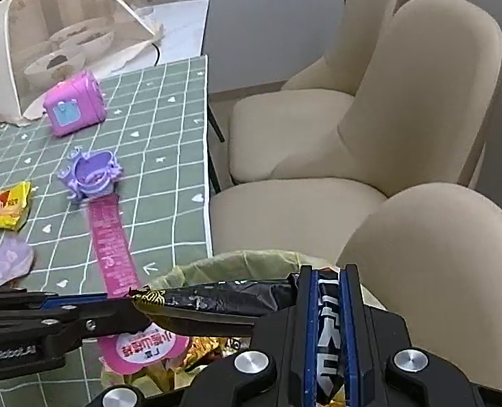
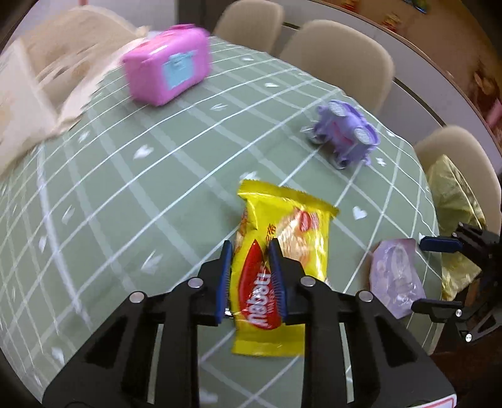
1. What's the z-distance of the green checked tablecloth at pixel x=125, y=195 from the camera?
13.7 cm
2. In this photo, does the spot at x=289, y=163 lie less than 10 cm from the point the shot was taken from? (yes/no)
No
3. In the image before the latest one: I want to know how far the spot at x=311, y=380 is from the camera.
7.6 cm
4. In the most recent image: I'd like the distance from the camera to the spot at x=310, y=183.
16.5 cm
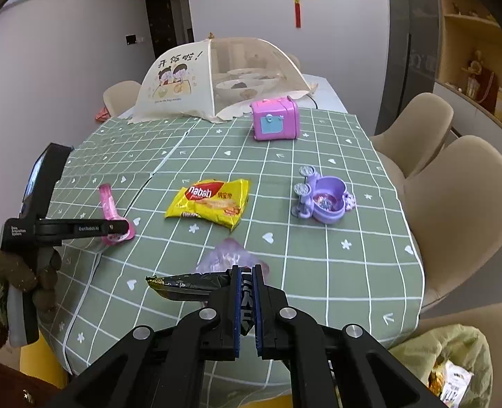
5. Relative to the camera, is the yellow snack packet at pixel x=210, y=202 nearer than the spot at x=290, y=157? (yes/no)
Yes
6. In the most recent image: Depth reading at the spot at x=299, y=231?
26.4 cm
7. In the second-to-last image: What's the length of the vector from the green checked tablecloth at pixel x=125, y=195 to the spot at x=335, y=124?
19.8 cm
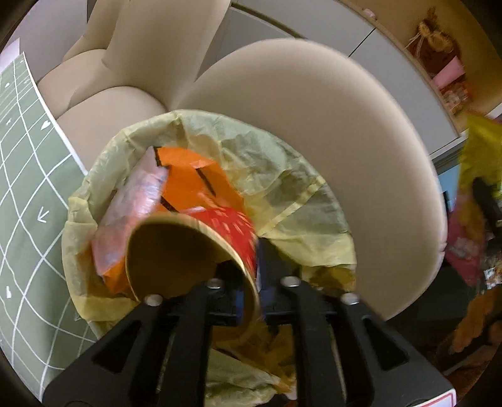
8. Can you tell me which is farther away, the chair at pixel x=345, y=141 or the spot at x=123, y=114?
The spot at x=123, y=114
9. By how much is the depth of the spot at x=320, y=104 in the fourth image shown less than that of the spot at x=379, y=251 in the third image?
8.6 cm
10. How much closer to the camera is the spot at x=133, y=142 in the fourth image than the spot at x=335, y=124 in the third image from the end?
4.4 cm
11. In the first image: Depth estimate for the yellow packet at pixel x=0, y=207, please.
51.4 cm
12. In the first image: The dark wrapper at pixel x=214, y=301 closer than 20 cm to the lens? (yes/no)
Yes
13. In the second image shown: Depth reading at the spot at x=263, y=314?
10.1 cm
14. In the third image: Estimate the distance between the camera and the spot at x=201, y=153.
41.4 cm
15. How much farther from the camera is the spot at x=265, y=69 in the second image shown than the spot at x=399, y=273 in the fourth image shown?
12.6 cm
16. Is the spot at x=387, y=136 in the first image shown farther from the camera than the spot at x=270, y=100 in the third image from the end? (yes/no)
Yes
